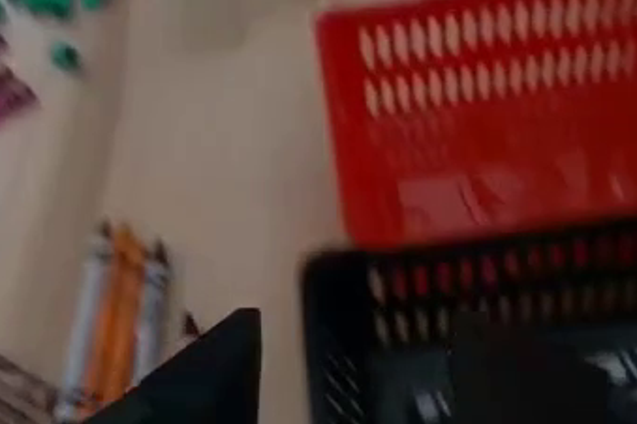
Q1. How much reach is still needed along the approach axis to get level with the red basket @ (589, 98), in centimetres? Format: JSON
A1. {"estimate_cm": 17}

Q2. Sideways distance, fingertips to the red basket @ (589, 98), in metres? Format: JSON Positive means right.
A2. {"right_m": 0.11}

